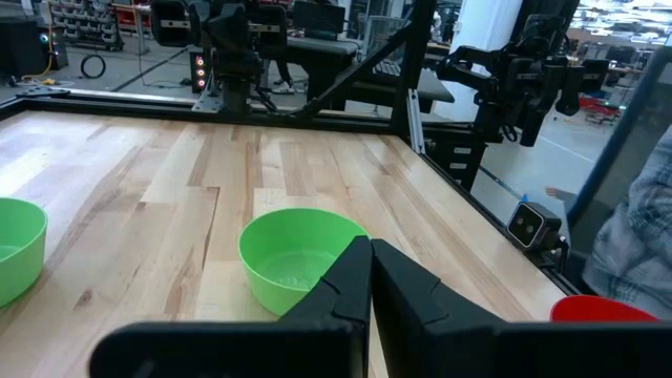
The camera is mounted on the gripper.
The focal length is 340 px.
| point (x=306, y=219) camera distance (centimeters) | 33.0 |
| more distant: point (x=454, y=88) or point (x=452, y=223) | point (x=454, y=88) |
| camera-to-point (x=414, y=307) distance (centimeters) | 6.3 |
| 3D dist point (x=345, y=282) to point (x=22, y=67) (centimeters) | 477.5 |
